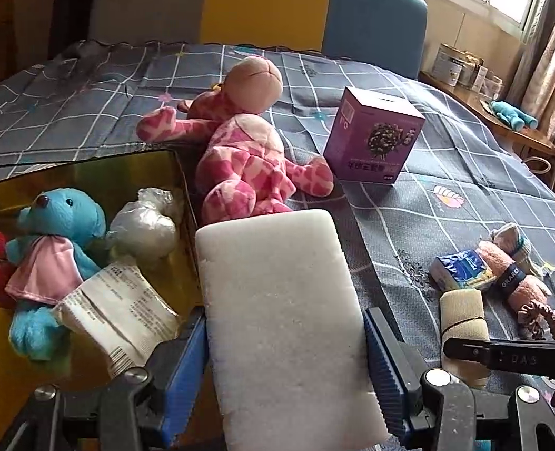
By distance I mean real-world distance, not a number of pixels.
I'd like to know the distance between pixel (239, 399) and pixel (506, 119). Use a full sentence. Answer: Going straight from pixel (239, 399) to pixel (506, 119) covers 1.237 m.
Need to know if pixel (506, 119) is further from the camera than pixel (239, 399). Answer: yes
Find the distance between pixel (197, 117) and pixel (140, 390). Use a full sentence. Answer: The Euclidean distance from pixel (197, 117) to pixel (140, 390) measures 0.381 m.
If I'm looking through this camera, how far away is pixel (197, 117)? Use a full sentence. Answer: Pixel (197, 117) is at a depth of 0.396 m.
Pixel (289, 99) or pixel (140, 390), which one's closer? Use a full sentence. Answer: In the comparison between pixel (140, 390) and pixel (289, 99), the closer to the camera is pixel (140, 390).
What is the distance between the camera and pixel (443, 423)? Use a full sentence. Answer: Relative to the camera, pixel (443, 423) sits at a depth of 0.054 m.
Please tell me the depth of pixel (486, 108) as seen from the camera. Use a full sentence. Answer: The distance between the lens and pixel (486, 108) is 0.971 m.
